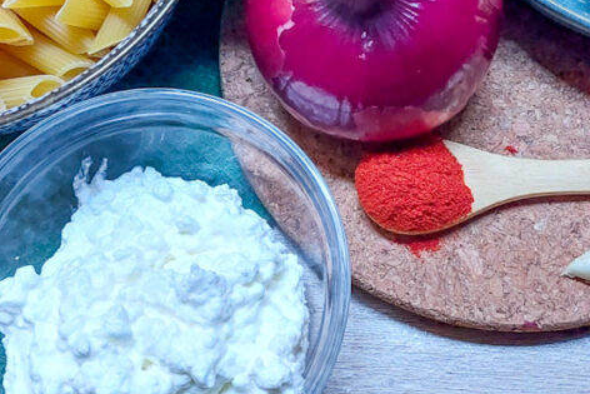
- d(the glass bowl at (36, 227), the bowl of cottage cheese at (144, 298)): 6.5 centimetres
